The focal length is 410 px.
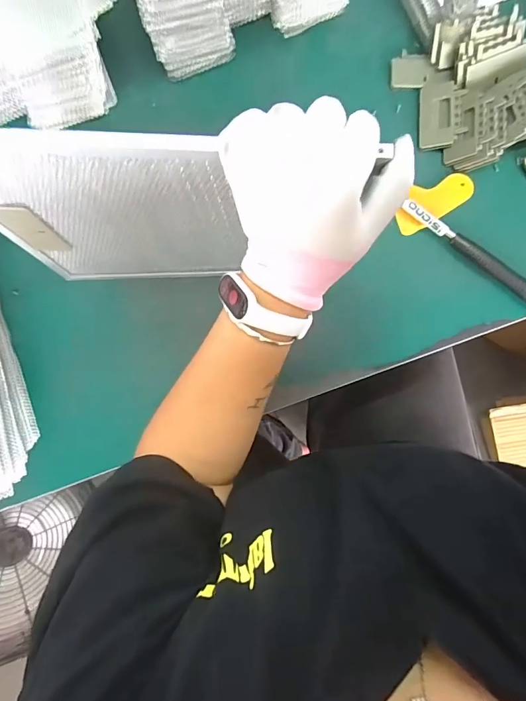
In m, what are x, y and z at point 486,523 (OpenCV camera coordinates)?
(0.131, 0.101, 0.237)

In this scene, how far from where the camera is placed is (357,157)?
0.791 feet

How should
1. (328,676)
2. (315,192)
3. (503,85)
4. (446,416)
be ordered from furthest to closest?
(446,416), (503,85), (315,192), (328,676)

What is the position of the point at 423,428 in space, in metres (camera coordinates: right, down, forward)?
(0.264, 0.128, 0.668)

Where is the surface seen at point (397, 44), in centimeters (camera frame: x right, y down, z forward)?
(17.9, -40.7, 53.9)

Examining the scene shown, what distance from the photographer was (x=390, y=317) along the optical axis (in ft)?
1.76

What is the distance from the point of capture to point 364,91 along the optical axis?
0.54m

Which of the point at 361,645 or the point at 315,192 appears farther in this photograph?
the point at 315,192

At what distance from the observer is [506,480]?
0.28 m

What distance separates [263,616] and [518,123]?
57.5 cm

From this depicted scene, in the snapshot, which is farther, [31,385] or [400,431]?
[400,431]

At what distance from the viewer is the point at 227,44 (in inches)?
20.93

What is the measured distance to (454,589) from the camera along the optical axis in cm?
21.4

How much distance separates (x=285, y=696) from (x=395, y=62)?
66.4 cm

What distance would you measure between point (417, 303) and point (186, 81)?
1.404 ft

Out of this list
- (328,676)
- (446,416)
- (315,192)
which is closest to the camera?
(328,676)

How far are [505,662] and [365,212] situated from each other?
0.25 m

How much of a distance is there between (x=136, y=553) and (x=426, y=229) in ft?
1.52

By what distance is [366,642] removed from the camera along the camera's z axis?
20.5 cm

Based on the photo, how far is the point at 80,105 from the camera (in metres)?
0.51

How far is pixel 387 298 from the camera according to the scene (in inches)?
21.00

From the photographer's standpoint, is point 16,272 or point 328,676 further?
point 16,272

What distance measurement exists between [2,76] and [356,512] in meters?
0.57
